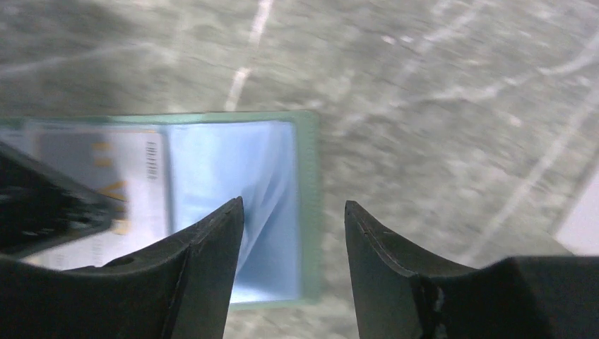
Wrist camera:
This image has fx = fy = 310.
Operator: what depth is point (280, 309) at
In inches, please. Leave out the unit.
Robot: 6.7
Operator: How far are point (578, 162) and point (301, 278) from each other in inches? Leave out the unit.
Robot: 7.5
Operator: How far does point (301, 278) lie from the point of view of this shot in inches? Leave out the unit.
Robot: 6.8
Operator: Guess how far point (386, 30) is from the lens. In inches, please. Leave out the unit.
Robot: 6.7
Operator: Where along the depth axis is point (196, 260), counting from the camera in inches? Leave out the unit.
Robot: 3.4
